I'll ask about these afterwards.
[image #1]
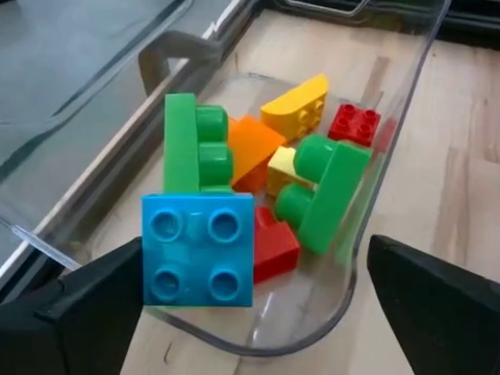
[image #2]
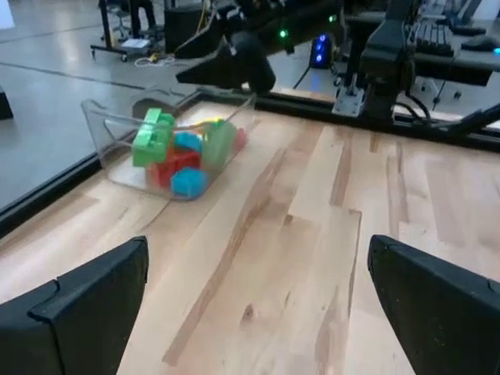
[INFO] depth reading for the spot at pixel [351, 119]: 65.9 centimeters.
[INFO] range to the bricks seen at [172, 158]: 40.7 centimeters.
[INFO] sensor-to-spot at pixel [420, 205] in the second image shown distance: 45.6 centimeters.
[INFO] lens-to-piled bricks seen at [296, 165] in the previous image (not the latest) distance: 19.4 centimeters.
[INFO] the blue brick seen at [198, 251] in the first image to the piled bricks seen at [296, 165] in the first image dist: 11.0 centimeters.
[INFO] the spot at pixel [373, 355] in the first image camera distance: 18.0 centimeters.
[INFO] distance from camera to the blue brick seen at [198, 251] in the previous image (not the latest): 9.7 centimeters.
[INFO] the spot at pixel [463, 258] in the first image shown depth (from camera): 21.1 centimeters.
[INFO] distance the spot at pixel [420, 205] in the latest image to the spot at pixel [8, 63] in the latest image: 475.5 centimeters.
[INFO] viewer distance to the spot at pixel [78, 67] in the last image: 380.6 centimeters.
